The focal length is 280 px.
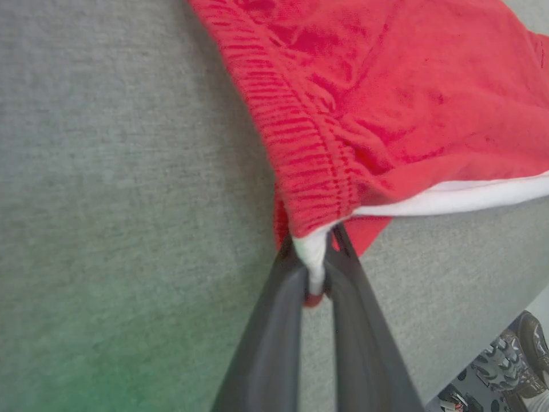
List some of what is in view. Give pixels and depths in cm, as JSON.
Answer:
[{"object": "shorts", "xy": [375, 97], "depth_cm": 13.2}]

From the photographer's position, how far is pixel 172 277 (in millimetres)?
90

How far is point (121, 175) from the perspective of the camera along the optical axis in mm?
89

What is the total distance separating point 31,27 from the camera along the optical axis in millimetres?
85

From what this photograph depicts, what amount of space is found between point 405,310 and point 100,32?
16.1cm

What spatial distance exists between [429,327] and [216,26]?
16.2 cm

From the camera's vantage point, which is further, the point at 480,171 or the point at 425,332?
the point at 480,171

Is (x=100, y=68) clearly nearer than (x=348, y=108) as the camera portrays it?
Yes

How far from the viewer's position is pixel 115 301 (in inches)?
3.32

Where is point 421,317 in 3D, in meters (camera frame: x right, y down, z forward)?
(0.071, 0.054, 0.131)

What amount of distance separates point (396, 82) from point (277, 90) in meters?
0.073

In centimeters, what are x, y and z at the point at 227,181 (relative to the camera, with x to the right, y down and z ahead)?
(-1.7, -0.9, 10.2)

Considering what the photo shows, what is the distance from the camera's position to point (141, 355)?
0.086 meters

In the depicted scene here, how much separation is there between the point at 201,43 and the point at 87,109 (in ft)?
0.154

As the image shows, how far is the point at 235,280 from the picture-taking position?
9.7 cm

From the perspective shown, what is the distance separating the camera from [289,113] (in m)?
0.103

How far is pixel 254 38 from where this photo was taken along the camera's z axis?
0.108 m

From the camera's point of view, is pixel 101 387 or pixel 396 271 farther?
pixel 396 271
